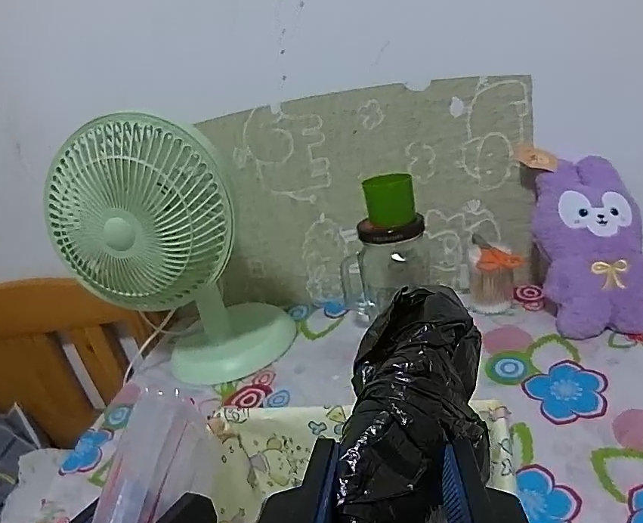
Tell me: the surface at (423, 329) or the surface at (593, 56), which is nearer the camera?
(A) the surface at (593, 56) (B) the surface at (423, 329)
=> B
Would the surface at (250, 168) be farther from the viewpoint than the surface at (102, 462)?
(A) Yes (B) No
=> A
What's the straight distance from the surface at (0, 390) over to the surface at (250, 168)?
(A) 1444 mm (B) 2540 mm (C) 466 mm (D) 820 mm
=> D
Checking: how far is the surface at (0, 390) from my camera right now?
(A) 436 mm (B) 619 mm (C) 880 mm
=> C
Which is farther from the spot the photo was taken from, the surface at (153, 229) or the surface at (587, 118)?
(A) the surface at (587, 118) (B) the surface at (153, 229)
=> A
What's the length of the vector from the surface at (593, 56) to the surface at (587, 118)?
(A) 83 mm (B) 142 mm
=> A
